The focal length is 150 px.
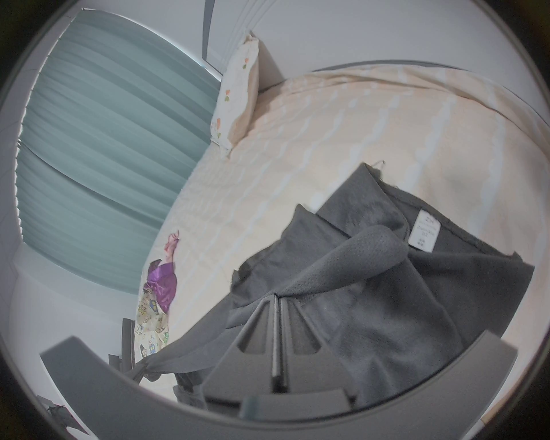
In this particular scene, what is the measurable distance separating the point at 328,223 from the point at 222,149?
53.2cm

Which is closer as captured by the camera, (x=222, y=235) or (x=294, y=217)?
(x=294, y=217)

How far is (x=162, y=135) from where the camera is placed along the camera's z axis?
103.6 cm

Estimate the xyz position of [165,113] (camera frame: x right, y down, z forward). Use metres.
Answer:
(-0.955, -0.933, 0.945)

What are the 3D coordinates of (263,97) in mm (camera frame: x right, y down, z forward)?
(-48, -527, 527)

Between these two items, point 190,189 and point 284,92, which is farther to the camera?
point 190,189

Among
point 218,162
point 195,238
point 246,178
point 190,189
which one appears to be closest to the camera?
point 246,178

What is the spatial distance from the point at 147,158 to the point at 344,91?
1.606 meters

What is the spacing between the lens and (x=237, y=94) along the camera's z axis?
15.31 inches

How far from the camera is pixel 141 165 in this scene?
1.069 metres

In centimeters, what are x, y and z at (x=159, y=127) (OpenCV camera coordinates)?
(-102.0, -82.4, 98.4)

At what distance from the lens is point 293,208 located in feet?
0.669

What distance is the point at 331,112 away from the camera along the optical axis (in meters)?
0.235

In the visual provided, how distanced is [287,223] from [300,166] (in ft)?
0.325

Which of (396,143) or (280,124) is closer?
(396,143)

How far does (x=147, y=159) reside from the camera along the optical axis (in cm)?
107.0

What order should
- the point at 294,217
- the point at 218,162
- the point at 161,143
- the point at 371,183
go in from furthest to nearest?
the point at 161,143, the point at 218,162, the point at 294,217, the point at 371,183

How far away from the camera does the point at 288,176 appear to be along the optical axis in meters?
0.238

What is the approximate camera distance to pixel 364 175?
0.436ft

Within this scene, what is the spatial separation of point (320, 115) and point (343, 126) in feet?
0.259

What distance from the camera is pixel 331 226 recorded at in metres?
0.149

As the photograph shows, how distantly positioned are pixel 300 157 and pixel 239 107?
13.81 inches
